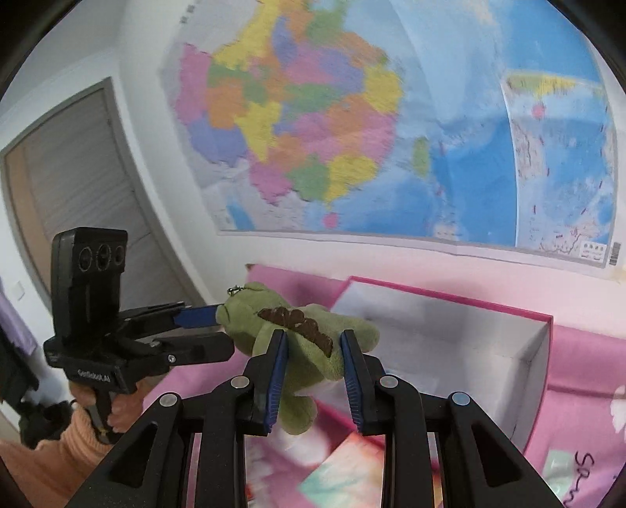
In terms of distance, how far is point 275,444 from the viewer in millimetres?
267

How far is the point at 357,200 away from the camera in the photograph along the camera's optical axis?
32.4cm

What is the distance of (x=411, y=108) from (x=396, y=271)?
0.23 metres

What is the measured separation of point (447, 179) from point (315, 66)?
217 millimetres

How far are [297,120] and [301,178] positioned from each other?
9.8cm

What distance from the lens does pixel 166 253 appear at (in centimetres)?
126.4

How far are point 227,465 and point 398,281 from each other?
0.35 meters

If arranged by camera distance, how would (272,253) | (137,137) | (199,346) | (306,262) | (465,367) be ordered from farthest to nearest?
(137,137)
(272,253)
(306,262)
(465,367)
(199,346)

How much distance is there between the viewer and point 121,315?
165 mm

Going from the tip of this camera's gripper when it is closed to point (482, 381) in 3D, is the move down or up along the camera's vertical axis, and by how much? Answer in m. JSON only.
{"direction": "down", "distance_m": 0.099}

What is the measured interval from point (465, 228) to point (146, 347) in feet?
1.05

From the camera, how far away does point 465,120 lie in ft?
0.55

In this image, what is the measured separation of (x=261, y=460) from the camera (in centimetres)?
24.8

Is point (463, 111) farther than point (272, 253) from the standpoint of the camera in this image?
No

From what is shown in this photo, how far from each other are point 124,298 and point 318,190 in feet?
4.46

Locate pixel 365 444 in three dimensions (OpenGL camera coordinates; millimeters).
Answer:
(52, -171, -195)

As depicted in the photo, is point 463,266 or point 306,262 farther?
point 306,262

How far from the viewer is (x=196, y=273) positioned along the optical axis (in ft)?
4.65

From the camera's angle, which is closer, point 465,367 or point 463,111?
point 463,111

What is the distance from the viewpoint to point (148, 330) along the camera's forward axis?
0.571ft

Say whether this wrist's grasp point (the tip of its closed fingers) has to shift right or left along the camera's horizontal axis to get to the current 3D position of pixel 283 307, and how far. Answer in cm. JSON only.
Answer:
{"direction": "left", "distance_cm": 2.0}

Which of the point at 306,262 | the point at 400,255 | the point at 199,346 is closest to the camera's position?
the point at 199,346

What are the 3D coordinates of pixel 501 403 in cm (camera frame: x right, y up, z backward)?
(22.2, -15.3, -19.1)

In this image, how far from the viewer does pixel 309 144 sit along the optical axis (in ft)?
1.04

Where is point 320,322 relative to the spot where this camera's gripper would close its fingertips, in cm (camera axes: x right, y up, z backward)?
(0.2, 1.0, 0.0)

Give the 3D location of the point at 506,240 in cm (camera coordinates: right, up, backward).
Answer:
(21.6, 3.8, -20.6)

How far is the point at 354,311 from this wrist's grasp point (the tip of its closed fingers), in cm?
24.6
